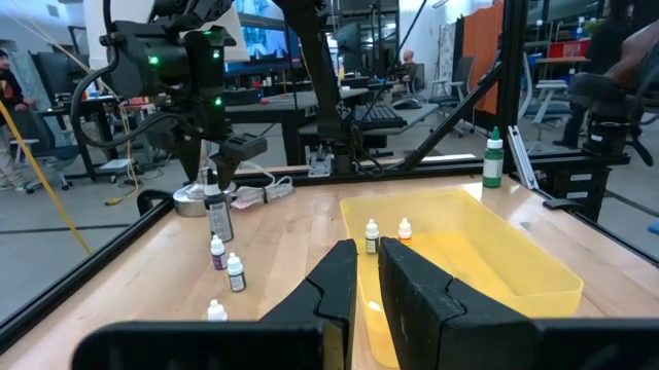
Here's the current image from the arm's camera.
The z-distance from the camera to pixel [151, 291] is 425 mm.
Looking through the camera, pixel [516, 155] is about 682 mm away.
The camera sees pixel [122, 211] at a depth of 2795 mm.
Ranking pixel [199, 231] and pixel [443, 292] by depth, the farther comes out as pixel [199, 231].
